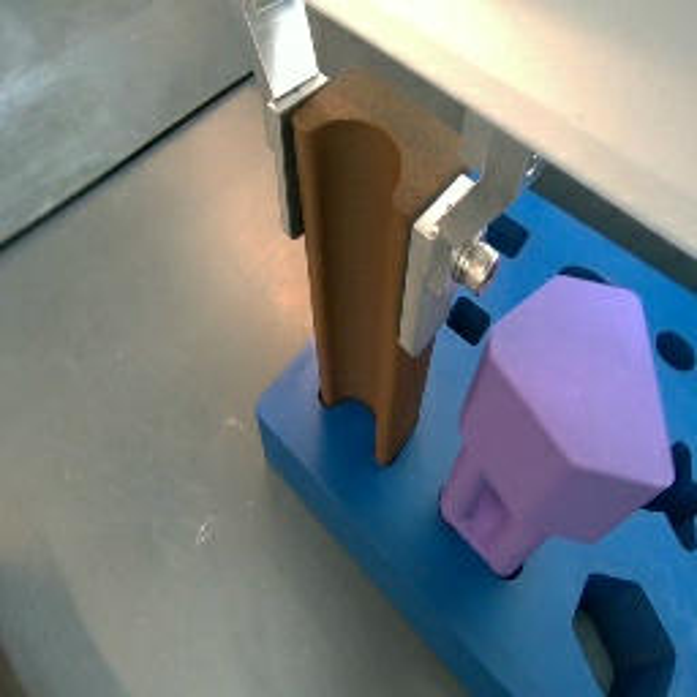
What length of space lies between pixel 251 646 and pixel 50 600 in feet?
0.376

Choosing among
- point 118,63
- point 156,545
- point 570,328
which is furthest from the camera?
point 118,63

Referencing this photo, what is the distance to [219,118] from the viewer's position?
0.431 m

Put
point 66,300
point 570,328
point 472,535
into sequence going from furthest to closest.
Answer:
point 66,300 → point 472,535 → point 570,328

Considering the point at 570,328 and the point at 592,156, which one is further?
the point at 570,328

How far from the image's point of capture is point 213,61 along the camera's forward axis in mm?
441

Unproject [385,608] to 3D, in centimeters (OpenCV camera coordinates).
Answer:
(2.5, 10.8, 23.4)

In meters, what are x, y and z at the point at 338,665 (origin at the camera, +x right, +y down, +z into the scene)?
(-0.001, 0.125, 0.222)

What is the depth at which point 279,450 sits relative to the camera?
236 millimetres

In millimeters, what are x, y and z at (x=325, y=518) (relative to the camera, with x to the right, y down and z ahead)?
(-9, 72, 239)

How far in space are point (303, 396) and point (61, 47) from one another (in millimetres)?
339

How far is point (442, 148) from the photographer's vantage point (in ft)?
0.377

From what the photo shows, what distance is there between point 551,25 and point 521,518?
0.110 m

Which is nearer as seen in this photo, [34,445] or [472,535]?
[472,535]

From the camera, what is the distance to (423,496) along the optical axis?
0.210m

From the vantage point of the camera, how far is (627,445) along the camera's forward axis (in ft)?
0.373

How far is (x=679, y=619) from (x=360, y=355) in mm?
167

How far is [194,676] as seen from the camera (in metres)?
0.218

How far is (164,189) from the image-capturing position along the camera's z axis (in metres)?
0.383

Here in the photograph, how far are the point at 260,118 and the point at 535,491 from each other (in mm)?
394

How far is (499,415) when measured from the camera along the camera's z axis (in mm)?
131

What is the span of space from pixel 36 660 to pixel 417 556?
0.202 meters

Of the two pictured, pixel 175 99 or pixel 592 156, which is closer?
pixel 592 156
